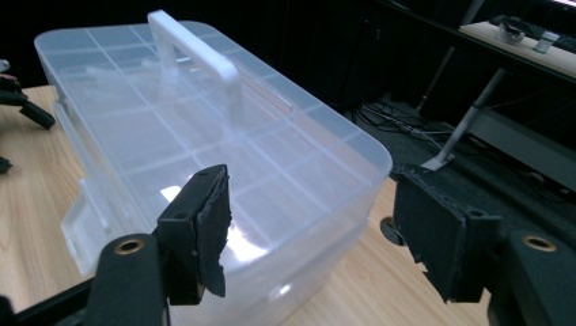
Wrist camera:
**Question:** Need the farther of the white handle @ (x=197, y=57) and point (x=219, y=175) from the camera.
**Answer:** The white handle @ (x=197, y=57)

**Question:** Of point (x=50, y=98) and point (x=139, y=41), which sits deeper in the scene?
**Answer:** Point (x=50, y=98)

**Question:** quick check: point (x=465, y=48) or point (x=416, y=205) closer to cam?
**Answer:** Point (x=416, y=205)

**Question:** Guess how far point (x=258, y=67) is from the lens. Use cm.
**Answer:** Approx. 30.2 cm

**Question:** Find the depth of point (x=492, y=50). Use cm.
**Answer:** Approx. 86.4 cm

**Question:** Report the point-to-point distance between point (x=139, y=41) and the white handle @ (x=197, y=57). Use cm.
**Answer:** Approx. 14.0 cm

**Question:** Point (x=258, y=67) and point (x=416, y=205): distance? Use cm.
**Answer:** Approx. 25.3 cm

